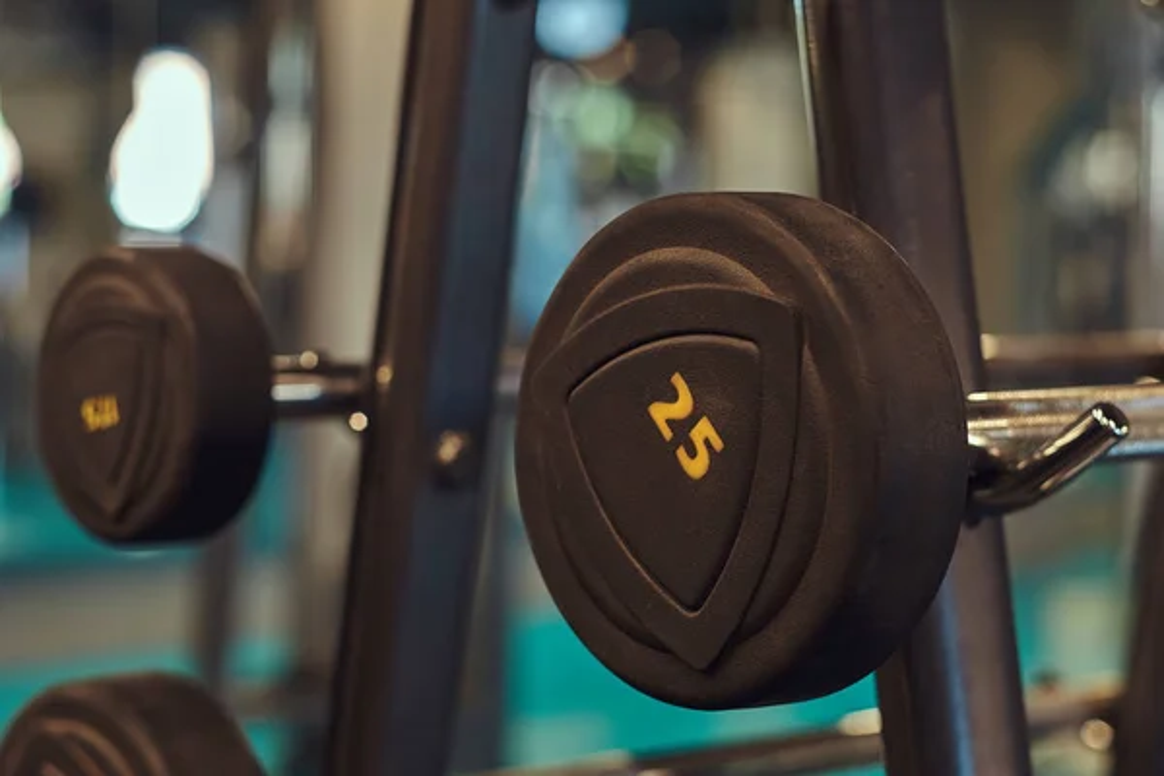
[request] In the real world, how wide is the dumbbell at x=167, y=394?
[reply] approx. 13.3 cm
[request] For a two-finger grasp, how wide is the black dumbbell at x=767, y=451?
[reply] approx. 15.8 cm
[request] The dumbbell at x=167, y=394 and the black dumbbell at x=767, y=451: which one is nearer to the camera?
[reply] the black dumbbell
